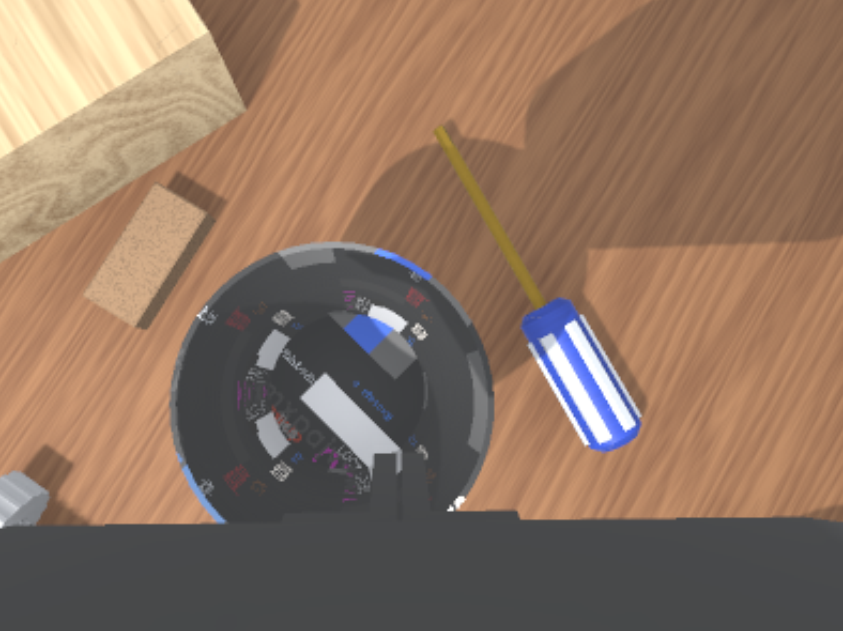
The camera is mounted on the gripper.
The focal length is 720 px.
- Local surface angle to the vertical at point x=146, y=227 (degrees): 90
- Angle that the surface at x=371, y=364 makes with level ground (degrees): 0
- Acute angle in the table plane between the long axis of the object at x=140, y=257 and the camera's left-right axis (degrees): 59
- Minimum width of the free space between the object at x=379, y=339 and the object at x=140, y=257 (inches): 1.9
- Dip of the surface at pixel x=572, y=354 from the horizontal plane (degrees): 7
